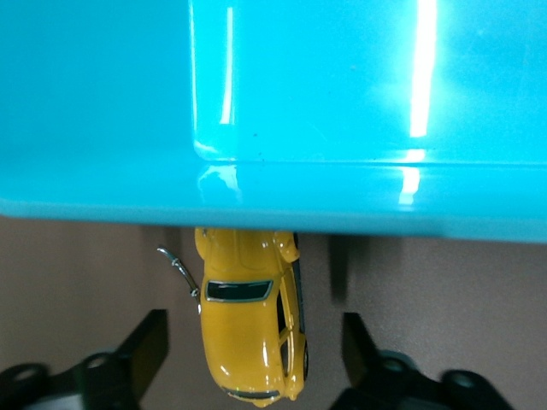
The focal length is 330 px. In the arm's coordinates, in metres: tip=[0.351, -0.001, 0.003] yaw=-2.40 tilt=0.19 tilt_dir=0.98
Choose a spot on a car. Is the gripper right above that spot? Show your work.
Car: at (255, 345)
Going straight down, the gripper lands at: (255, 333)
Error right in the picture ≈ 0.006 m
Error up in the picture ≈ 0.008 m (measured in the arm's xy plane; from this camera angle, the point appears below the landing spot)
Picture right, in the arm's axes = (cos(yaw), sin(yaw)) = (cos(-2.40), sin(-2.40)) = (-0.737, -0.675)
Picture up, in the arm's axes = (-sin(yaw), cos(yaw)) = (0.675, -0.737)
Move = error right × picture right + error up × picture up = 0.006 × (-0.737, -0.675) + 0.008 × (0.675, -0.737) = (0.001, -0.010) m
Target = tip + move = (0.351, -0.001) + (0.001, -0.010) = (0.352, -0.011) m
Distance to move = √(0.001² + (-0.010)²) = 0.010 m
Lined up (within 0.02 m)? 0.010 < 0.02, so yes
